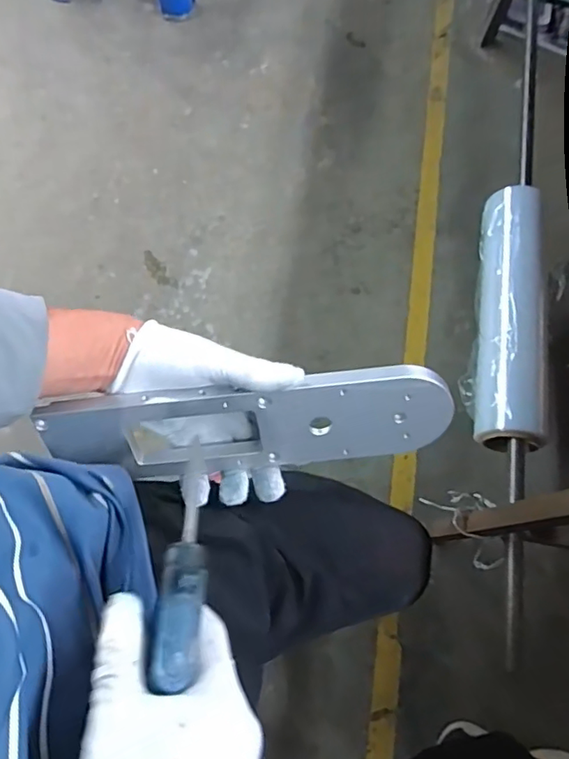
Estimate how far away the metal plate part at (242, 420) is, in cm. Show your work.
Edges: (47, 447), (454, 404)
Real size ≈ 31.0 cm
Apparent size = √((454 - 47)² + (447 - 404)²) = 409 px
Focal length ≈ 550 px
Distance from the camera = focal length · real size / apparent size = 550 · 31.0 / 409 = 41.7 cm
